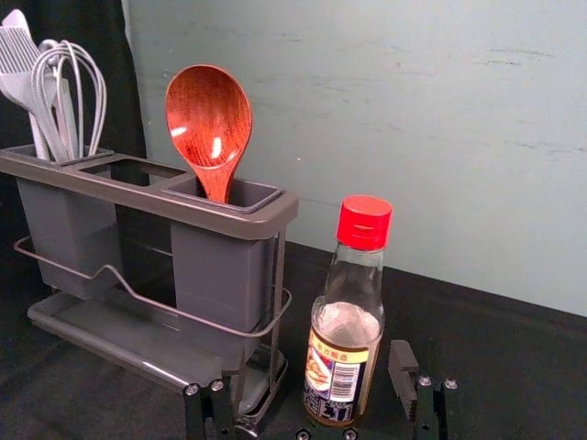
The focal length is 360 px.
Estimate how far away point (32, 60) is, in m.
0.257
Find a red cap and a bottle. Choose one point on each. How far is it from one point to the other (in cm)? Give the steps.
Red cap: pixel (365, 214), depth ≈ 19.4 cm
Bottle: pixel (347, 313), depth ≈ 21.9 cm
Difference in the image plane ≈ 6.0 cm
Depth difference = 21.9 − 19.4 = 2.5 cm
Distance = √(difference in the image plane² + depth difference²) = √(6.0² + 2.5²) = 6.5 cm
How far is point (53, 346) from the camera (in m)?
0.312
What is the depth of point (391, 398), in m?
0.292
